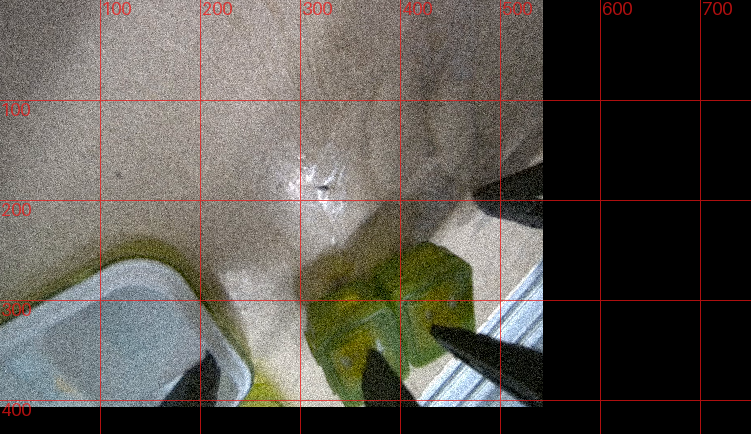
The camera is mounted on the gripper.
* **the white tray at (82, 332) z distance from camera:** 0.088 m
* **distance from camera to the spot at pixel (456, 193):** 0.104 m
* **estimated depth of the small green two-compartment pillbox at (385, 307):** 0.090 m
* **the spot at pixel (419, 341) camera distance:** 0.095 m
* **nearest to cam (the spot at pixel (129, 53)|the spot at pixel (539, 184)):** the spot at pixel (129, 53)
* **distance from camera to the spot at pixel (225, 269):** 0.095 m
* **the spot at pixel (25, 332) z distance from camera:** 0.082 m
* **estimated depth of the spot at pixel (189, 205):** 0.084 m
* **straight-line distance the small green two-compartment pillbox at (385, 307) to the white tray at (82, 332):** 0.096 m
